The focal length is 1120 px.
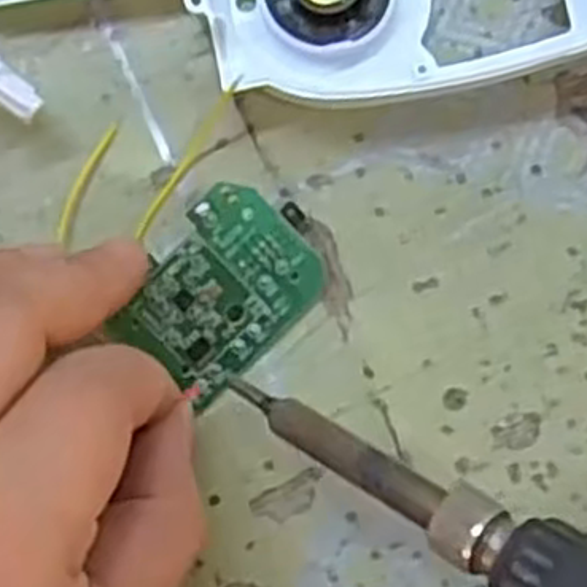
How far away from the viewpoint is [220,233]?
9.34 inches

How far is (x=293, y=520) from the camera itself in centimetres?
24.3

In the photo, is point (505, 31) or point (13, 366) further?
point (505, 31)

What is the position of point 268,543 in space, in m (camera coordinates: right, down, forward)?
(-0.005, 0.052, 0.242)

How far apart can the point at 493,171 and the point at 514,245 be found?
0.018 metres

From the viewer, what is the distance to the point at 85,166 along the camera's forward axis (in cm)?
25.0

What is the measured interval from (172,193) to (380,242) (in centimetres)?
4.8

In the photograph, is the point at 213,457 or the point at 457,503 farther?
the point at 213,457

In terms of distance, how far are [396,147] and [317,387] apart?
2.24 inches

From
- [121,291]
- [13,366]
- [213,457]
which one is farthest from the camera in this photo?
[213,457]

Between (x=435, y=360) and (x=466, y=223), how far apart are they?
1.23 inches

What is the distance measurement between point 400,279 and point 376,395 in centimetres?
2.6

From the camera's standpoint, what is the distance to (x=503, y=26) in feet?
0.846

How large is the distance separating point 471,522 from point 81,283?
81 mm

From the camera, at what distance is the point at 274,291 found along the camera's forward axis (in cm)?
24.3

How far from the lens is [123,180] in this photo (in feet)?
0.821

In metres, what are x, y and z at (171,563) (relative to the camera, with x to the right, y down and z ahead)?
(-0.023, 0.049, 0.209)

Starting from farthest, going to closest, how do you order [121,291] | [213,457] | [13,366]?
[213,457] > [121,291] > [13,366]

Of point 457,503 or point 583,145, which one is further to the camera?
point 583,145

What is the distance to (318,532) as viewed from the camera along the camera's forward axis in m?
0.243

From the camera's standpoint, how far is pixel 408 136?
0.254 meters

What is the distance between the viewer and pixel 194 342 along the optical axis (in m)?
0.240

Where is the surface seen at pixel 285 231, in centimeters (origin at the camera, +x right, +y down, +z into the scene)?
(-0.2, -1.3, 24.1)
